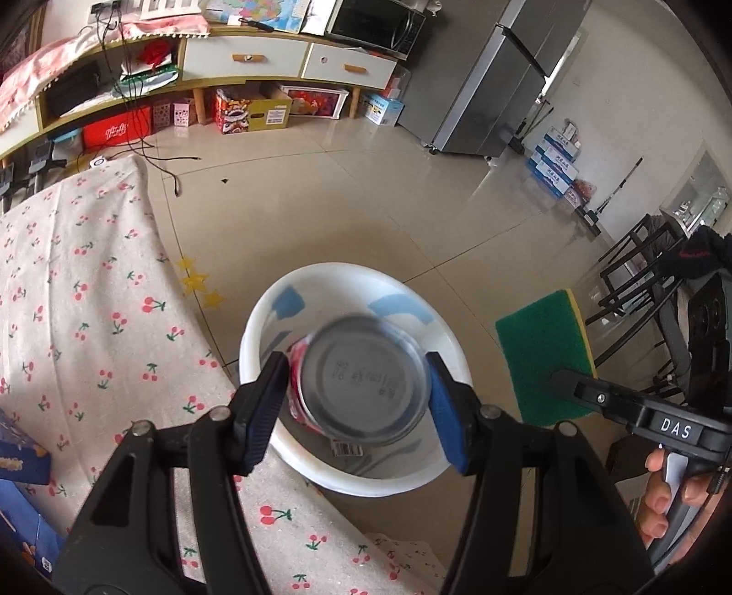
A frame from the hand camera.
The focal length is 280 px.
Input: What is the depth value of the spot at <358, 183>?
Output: 89.8 centimetres or so.
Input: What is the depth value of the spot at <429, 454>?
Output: 17.9 centimetres or so.
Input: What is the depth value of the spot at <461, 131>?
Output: 121.6 centimetres or so.
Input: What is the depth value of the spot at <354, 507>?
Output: 35.6 centimetres or so.
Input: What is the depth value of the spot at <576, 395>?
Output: 12.0 centimetres or so.
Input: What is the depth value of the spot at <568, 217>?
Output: 186.1 centimetres or so.
